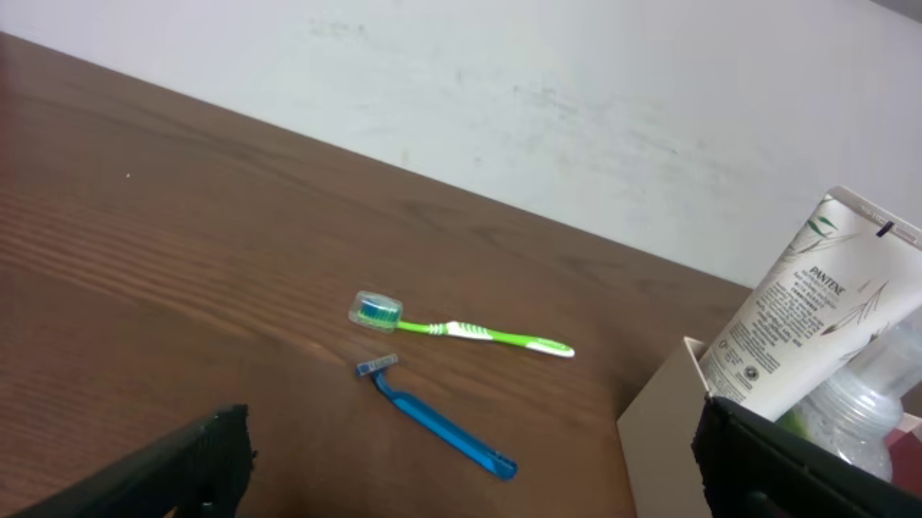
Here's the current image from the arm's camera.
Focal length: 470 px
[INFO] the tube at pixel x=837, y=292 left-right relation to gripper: Right.
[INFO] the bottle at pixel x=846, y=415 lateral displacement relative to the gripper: Right: 20 cm.
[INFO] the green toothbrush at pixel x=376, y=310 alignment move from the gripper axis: Left: 6 cm / down: 11 cm.
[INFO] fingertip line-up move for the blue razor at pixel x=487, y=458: Right: 1 cm / down: 16 cm.
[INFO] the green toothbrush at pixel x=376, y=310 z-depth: 34 cm.
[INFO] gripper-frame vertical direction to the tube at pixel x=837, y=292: Down.
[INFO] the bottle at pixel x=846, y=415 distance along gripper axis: 11 cm.
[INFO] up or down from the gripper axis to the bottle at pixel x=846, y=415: Down.
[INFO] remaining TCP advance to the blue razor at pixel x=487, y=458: 13 cm.
